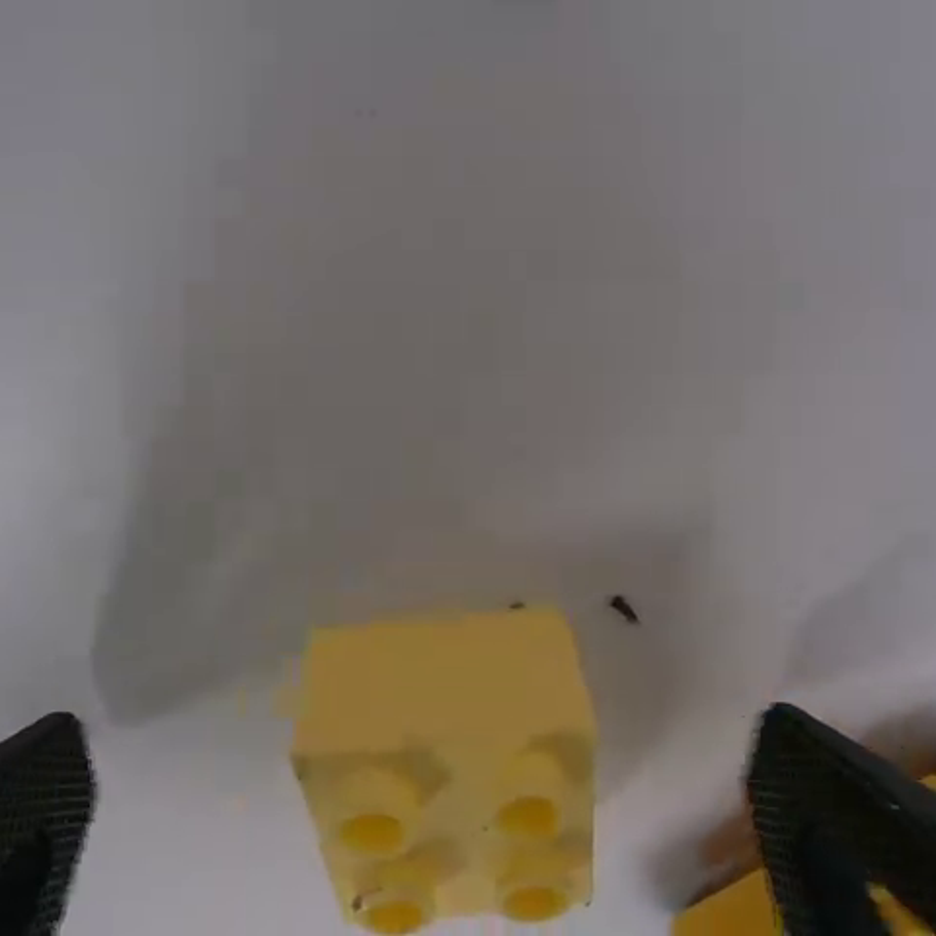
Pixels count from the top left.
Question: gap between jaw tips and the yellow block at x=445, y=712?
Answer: approximately 21 mm

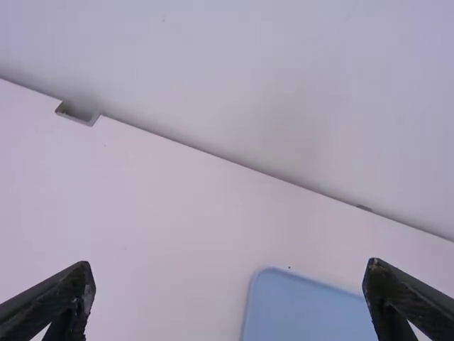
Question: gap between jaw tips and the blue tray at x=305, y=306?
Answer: approximately 374 mm

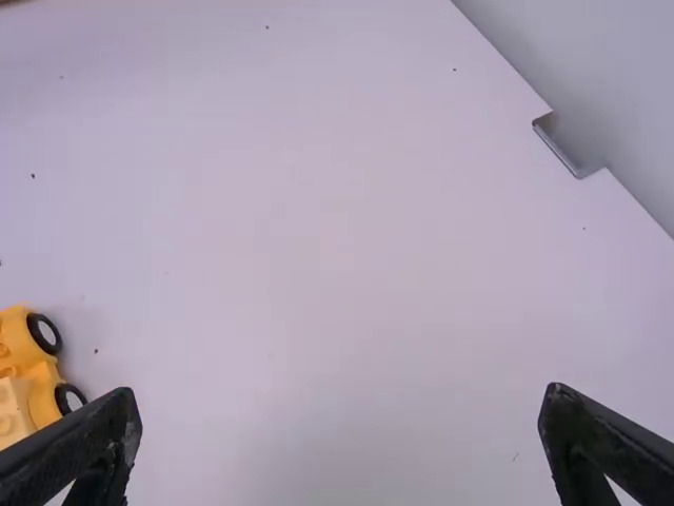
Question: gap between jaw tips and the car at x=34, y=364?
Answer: approximately 219 mm

